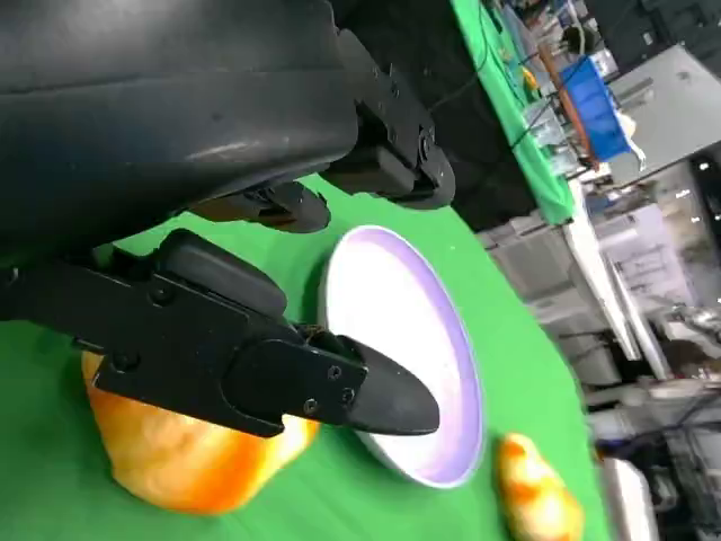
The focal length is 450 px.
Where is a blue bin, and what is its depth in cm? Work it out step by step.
Pixel: (592, 95)
Opposite edges: (575, 62), (616, 156)
Size in the image = √((616 - 575)² + (156 - 62)²) = 103 px
Physical size ≈ 24.0 cm
Depth = focal length × physical size / size in the image = 450 × 24.0 / 103 = 104.9 cm
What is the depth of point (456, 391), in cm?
38.3
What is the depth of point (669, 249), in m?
6.085
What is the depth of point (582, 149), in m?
1.076
